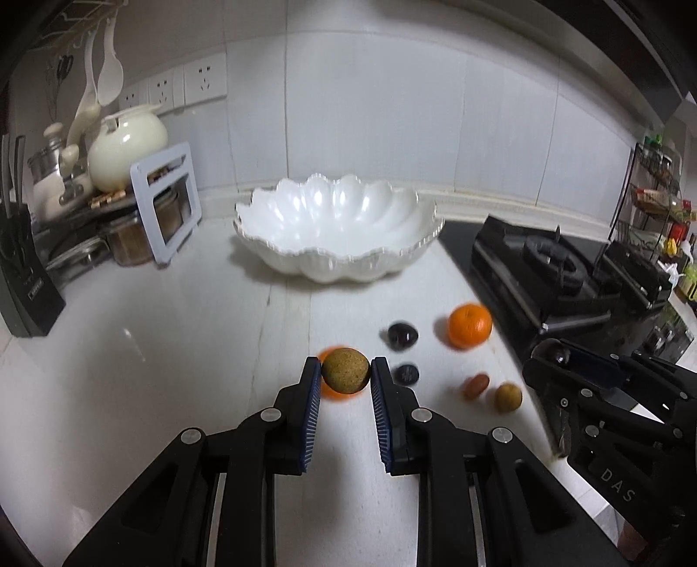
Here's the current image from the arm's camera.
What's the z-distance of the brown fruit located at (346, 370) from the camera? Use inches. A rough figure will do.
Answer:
4
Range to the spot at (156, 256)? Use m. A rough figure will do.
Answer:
0.32
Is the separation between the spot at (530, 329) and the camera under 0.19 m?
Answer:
nope
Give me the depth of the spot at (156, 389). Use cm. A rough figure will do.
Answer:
20
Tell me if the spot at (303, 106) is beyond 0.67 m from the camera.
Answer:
nope
